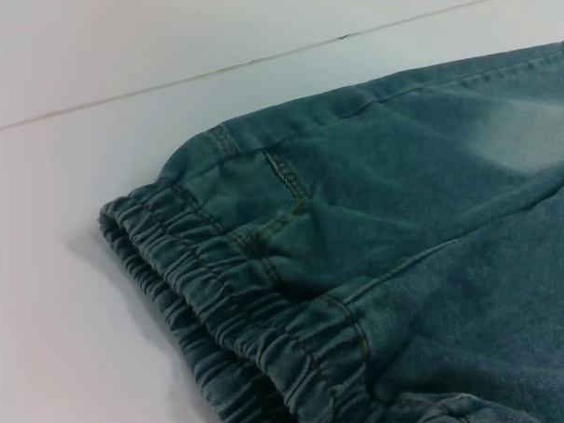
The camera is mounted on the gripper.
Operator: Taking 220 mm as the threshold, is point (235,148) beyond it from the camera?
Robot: yes
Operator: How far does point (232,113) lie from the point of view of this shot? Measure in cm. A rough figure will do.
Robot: 41
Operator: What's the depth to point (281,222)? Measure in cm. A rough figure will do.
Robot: 30
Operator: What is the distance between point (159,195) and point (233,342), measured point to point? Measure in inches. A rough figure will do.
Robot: 4
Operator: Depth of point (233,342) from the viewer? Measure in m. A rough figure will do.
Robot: 0.24
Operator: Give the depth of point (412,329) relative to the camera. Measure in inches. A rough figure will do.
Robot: 10
